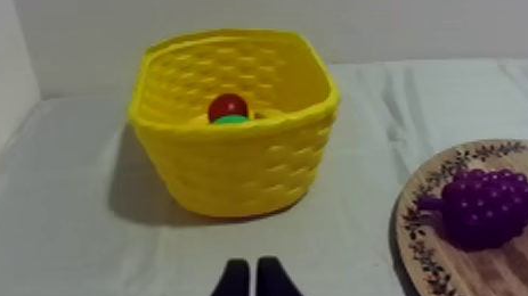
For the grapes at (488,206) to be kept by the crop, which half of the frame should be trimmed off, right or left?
left
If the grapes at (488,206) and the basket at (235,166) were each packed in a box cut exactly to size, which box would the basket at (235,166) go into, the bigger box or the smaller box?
the bigger box
